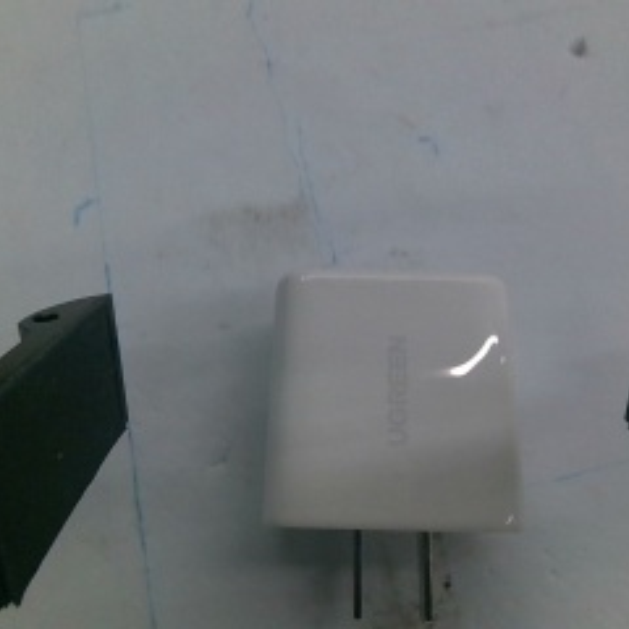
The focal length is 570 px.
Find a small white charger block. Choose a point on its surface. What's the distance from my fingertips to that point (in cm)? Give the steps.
Where the fingertips would meet: at (373, 352), depth: about 11.4 cm
Small white charger block: at (391, 444), depth: about 10.3 cm
Ahead = object depth - fingertip depth = 10.3 - 11.4 = -1.1 cm
Right of the fingertips: about 0.2 cm
Down from the fingertips: about 1.6 cm
Distance = sqrt(ahead^2 + right^2 + down^2) = sqrt((-1.1)^2 + 0.2^2 + 1.6^2) = 2.0 cm
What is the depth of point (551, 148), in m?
0.156
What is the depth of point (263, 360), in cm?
13.6
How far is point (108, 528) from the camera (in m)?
0.123
